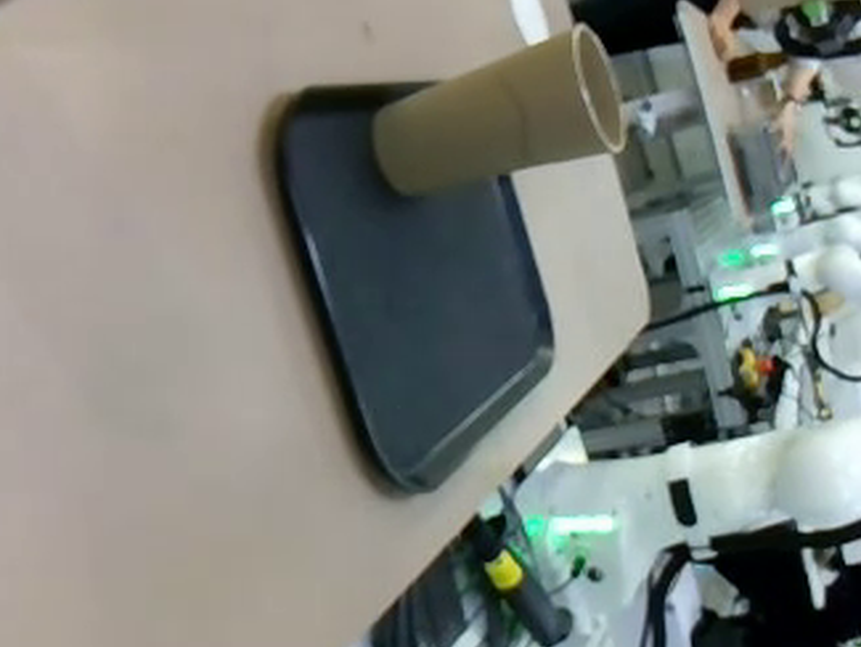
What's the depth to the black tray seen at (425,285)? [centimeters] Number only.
68.5
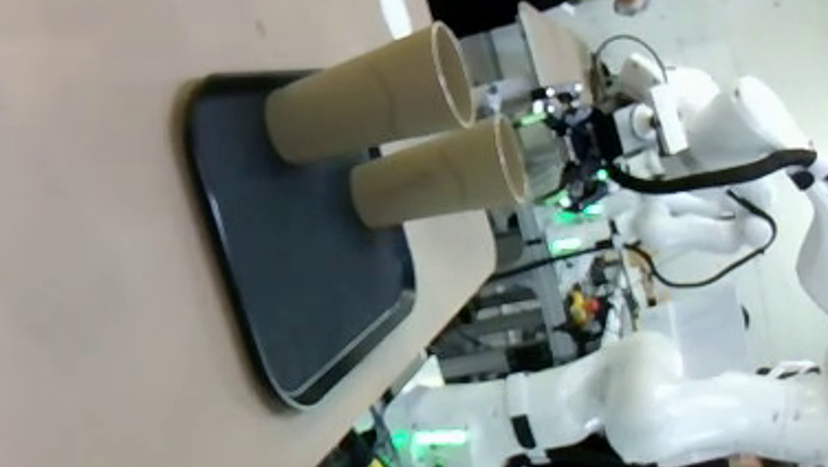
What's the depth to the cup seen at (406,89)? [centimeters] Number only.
59.3
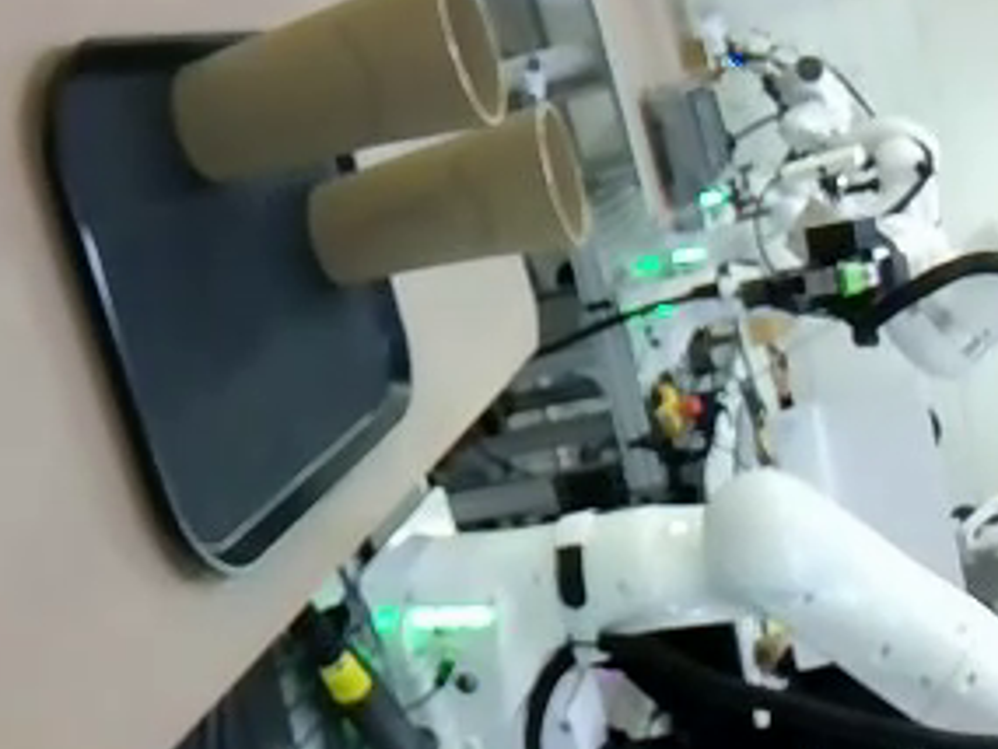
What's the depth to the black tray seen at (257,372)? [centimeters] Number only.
68.1
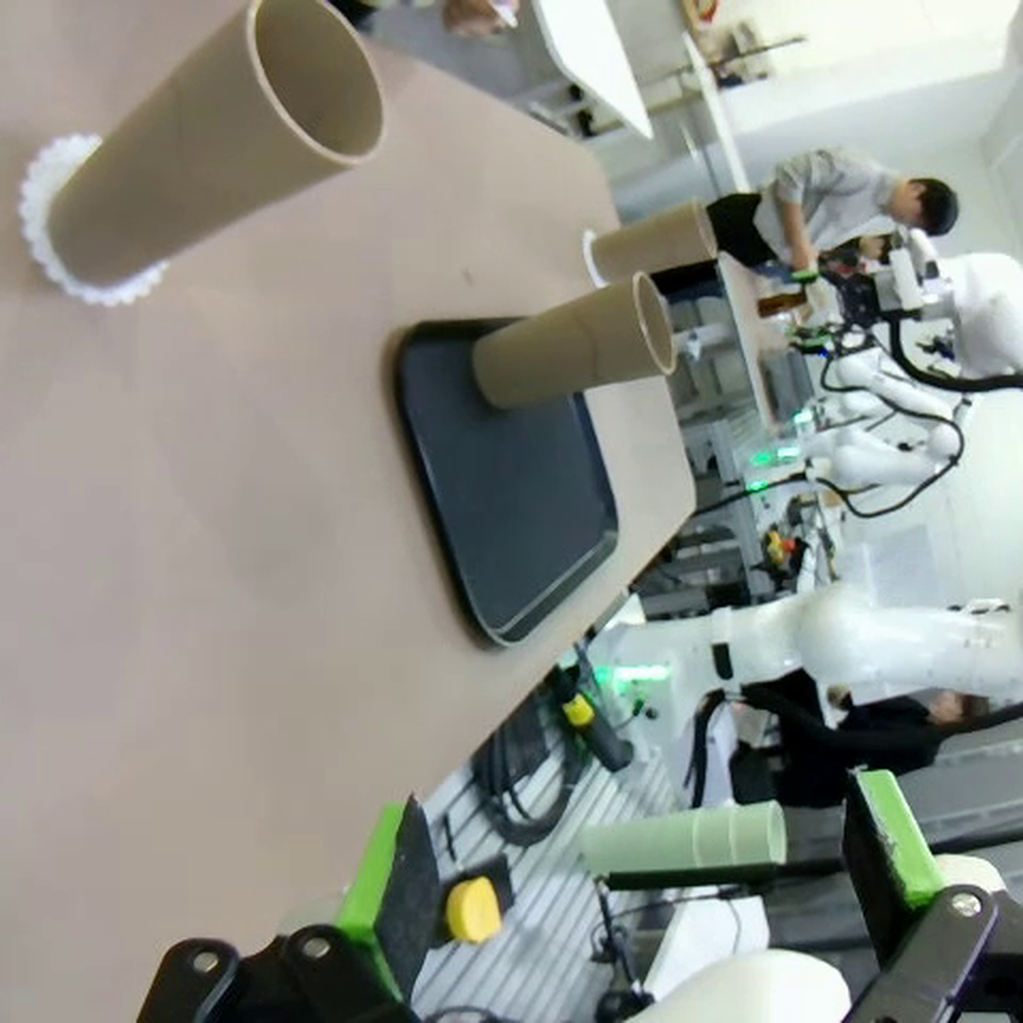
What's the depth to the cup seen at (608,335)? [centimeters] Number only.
59.4
